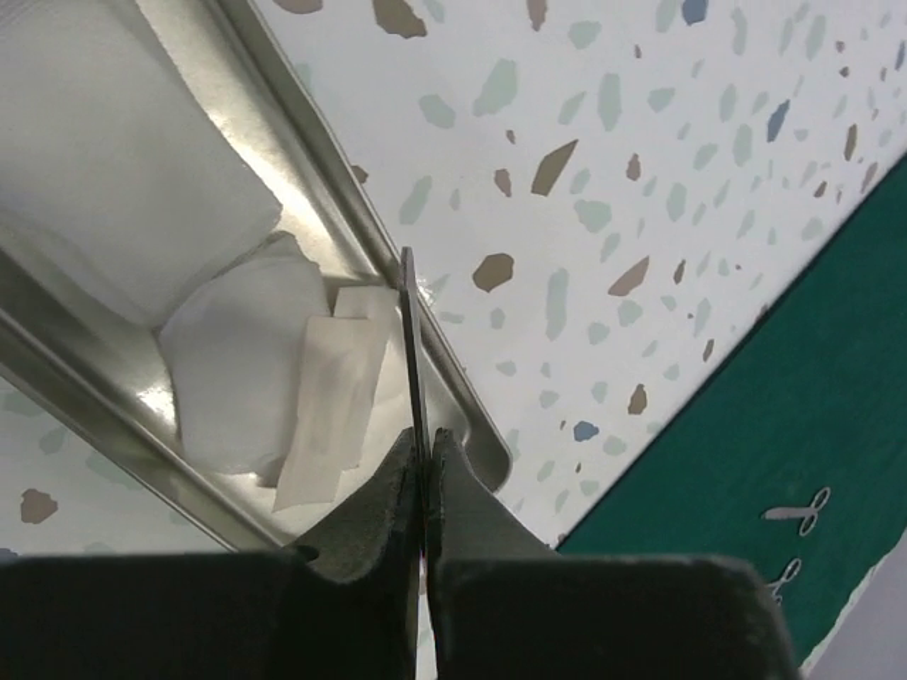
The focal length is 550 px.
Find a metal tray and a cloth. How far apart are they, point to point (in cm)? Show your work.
Metal tray: pixel (87, 364), depth ≈ 14.5 cm
Cloth: pixel (124, 184), depth ≈ 12.7 cm
Offset across the image ≈ 4.7 cm
Depth offset = 14.5 - 12.7 = 1.8 cm
Straight-line distance = sqrt(offset across the image^2 + depth offset^2) = sqrt(4.7^2 + 1.8^2) = 5.0 cm
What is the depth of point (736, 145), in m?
0.264
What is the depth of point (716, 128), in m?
0.251
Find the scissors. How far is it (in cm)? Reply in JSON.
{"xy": [808, 513], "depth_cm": 50.6}
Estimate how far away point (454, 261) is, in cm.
19.9
